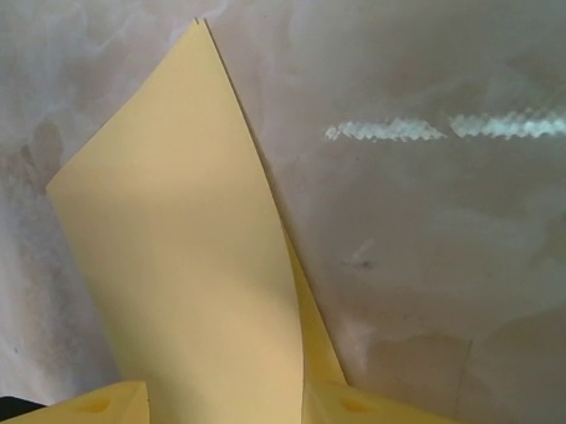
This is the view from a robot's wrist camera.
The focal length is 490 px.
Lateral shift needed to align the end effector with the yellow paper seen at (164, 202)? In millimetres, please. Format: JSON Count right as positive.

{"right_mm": -16}

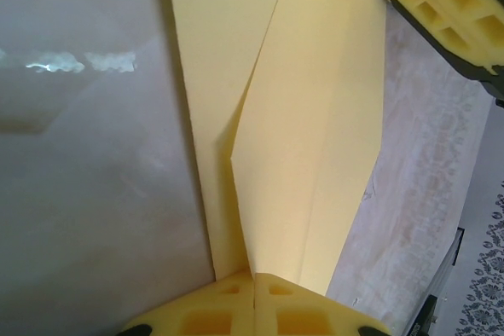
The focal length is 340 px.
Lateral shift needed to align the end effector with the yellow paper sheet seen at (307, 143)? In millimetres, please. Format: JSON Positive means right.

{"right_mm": 16}

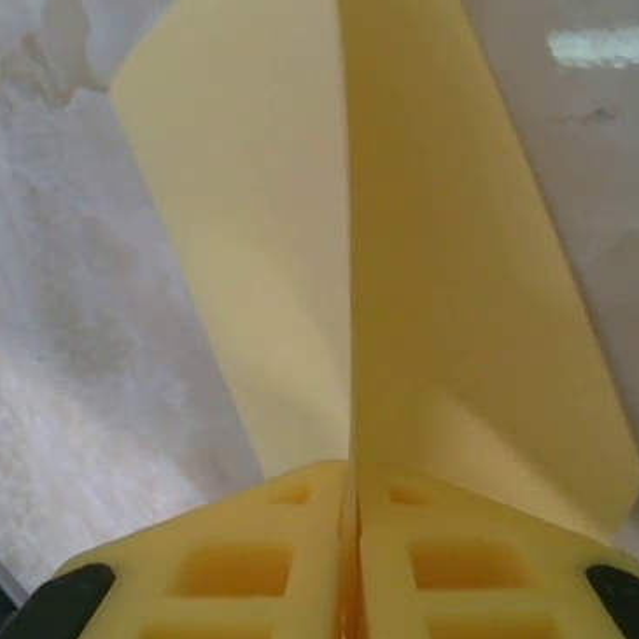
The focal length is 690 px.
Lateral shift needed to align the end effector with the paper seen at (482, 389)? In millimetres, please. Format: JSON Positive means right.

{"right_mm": 19}

